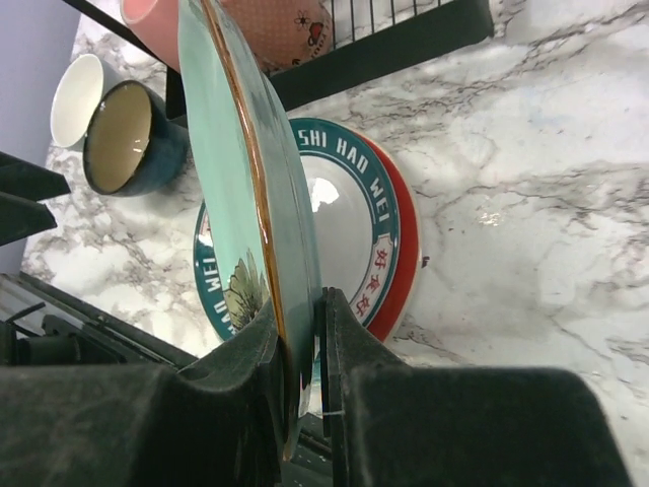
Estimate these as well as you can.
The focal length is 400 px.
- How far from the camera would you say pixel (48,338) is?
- Roughly 0.478 meters from the viewpoint.
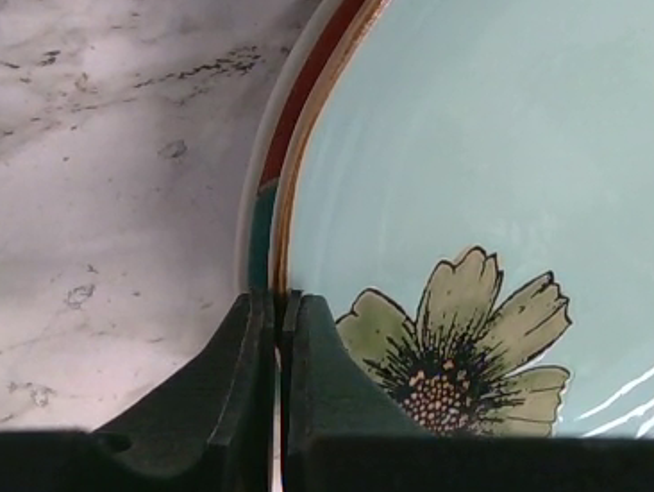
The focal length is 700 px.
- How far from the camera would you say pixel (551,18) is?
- Roughly 0.168 meters from the viewpoint.
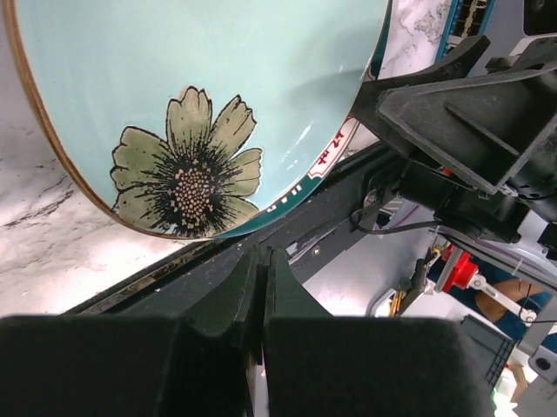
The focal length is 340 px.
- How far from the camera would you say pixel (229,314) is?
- Roughly 0.076 meters from the viewpoint.
